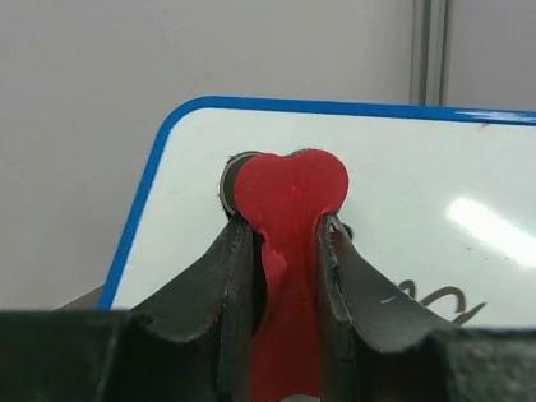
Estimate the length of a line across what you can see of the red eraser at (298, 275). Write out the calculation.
Real span ~ 6.2 cm
Opposite edges: (289, 156), (308, 394)
Span in the image = sqrt((308 - 289)**2 + (394 - 156)**2) = 239 px
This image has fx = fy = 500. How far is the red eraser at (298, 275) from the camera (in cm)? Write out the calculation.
Distance from the camera = focal length * real span / span in the image = 500 * 6.2 / 239 = 13.0 cm
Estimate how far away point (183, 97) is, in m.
0.359
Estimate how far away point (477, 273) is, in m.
0.158
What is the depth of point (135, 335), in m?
0.043
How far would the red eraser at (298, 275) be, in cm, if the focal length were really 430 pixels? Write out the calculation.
Distance from the camera = focal length * real span / span in the image = 430 * 6.2 / 239 = 11.2 cm
